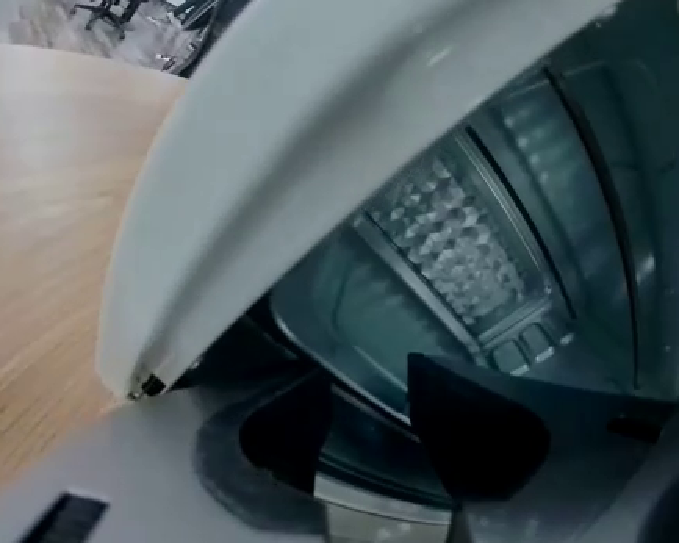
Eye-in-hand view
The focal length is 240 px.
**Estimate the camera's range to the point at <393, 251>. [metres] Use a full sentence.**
In camera coordinates, the point at <393, 251> has a depth of 0.285 m.

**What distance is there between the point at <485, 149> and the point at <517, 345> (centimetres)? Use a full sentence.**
Measured in 3D, the distance from the point at <485, 149> to the point at <517, 345> is 27.4 cm.

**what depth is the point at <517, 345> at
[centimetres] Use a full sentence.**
The point at <517, 345> is at a depth of 28.1 cm.

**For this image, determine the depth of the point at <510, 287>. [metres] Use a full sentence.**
Measured from the camera, the point at <510, 287> is 0.284 m away.

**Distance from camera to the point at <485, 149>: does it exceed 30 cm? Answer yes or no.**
No

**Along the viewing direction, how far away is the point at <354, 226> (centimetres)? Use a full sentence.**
Along the camera's viewing axis, the point at <354, 226> is 26.8 cm out.

